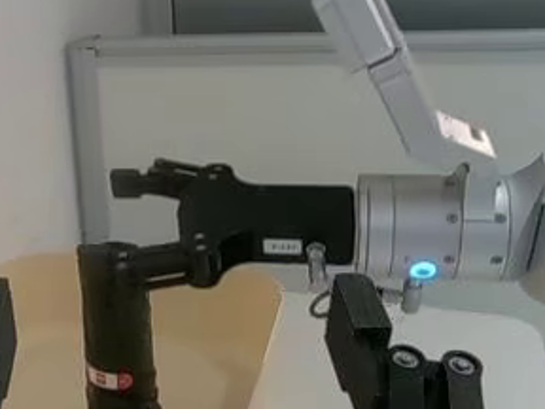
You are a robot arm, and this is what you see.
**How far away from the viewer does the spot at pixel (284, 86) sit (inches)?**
33.8 inches.

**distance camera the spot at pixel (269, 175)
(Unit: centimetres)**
88.9 centimetres.

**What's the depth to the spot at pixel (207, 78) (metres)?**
0.865 metres.

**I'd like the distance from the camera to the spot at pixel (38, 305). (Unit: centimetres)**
70.6 centimetres.

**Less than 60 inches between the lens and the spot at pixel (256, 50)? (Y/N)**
Y.

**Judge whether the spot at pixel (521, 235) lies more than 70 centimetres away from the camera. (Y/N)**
N.

